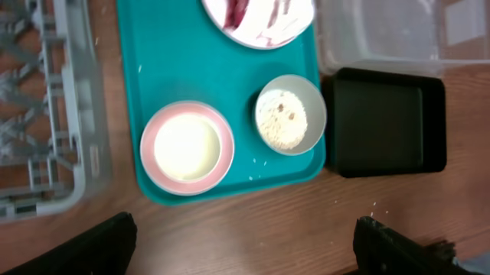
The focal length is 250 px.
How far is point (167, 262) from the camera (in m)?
0.358
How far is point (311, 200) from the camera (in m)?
0.439
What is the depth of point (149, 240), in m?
0.351
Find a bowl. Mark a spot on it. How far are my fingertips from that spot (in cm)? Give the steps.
Where the fingertips would meet: at (243, 225), depth ≈ 9.5 cm
Bowl: at (187, 141), depth ≈ 34.8 cm
Ahead = object depth - fingertip depth = 34.8 - 9.5 = 25.3 cm
Right of the fingertips ≈ -8.0 cm
Down from the fingertips ≈ -2.9 cm
Total distance = √(ahead² + right² + down²) = √(25.3² + (-8.0)² + (-2.9)²) = 26.7 cm
